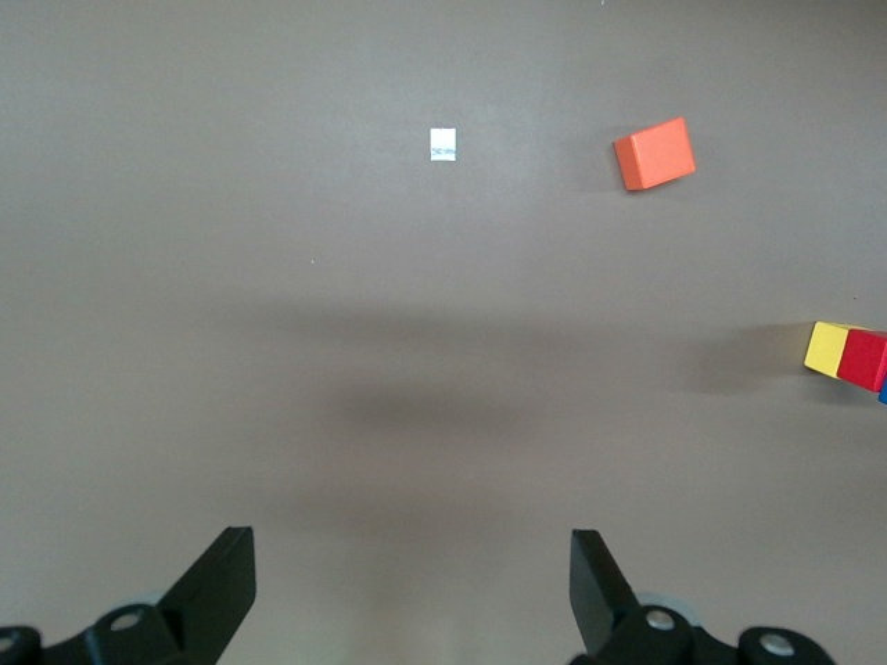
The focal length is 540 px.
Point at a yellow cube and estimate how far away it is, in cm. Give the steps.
Pixel: (828, 348)
Opposite edges: (823, 372), (842, 323)
Size in pixels = √((842 − 823)² + (372 − 323)²) = 53 px
Actual size ≈ 5.3 cm
Depth = focal length × actual size ÷ size in pixels = 540 × 5.3 ÷ 53 = 54.0 cm
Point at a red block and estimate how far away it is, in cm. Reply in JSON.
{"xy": [865, 359], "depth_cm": 49.0}
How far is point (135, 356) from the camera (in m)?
0.550
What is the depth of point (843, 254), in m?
0.536
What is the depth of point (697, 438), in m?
0.578
